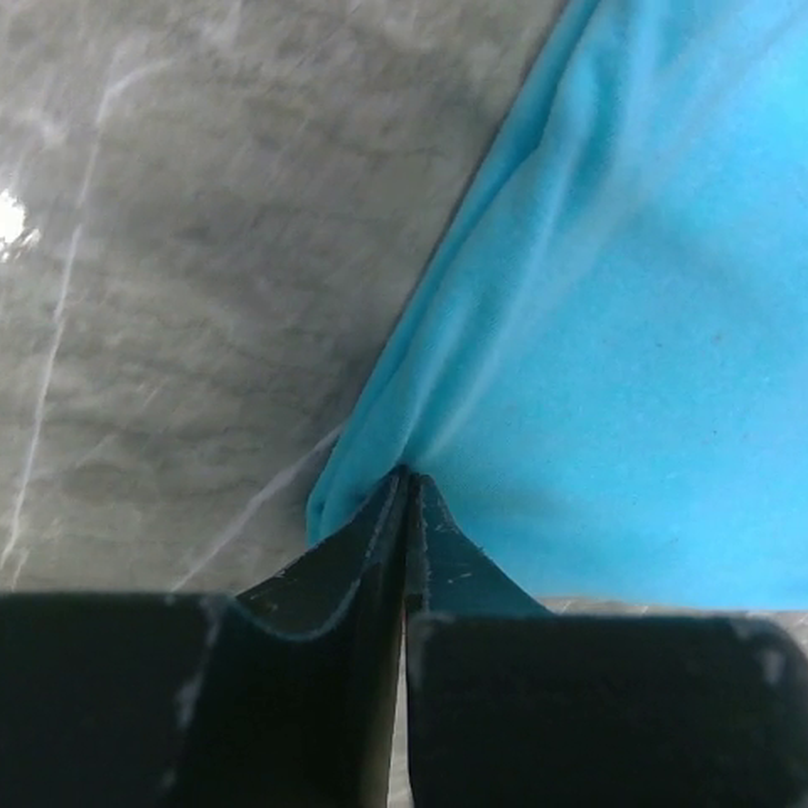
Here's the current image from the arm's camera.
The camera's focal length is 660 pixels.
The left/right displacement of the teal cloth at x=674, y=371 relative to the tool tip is 0.064 m right.
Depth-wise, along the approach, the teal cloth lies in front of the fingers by 0.027 m.
